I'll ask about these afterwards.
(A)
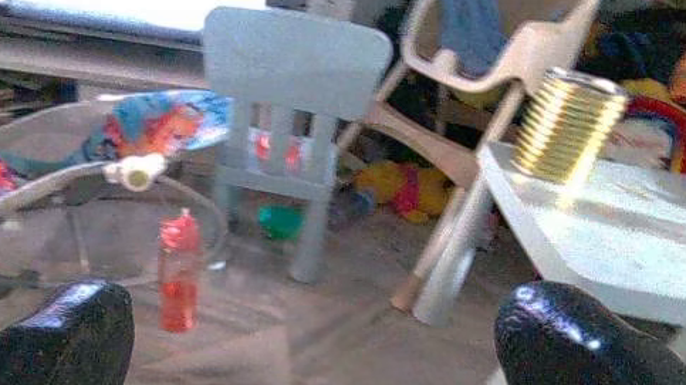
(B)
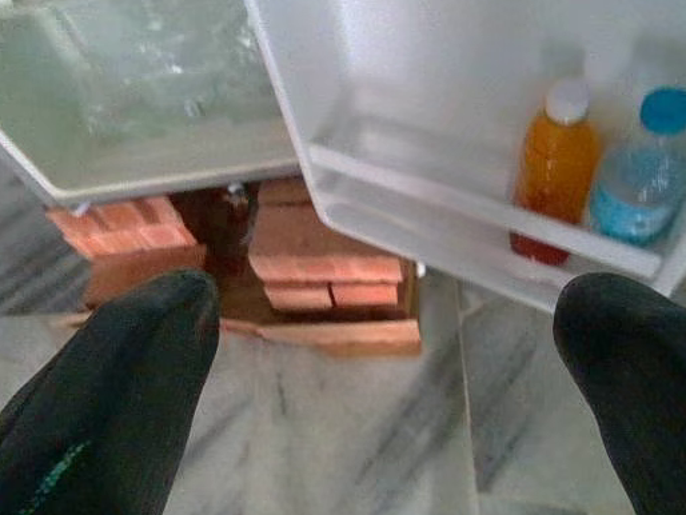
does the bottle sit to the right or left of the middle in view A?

Left

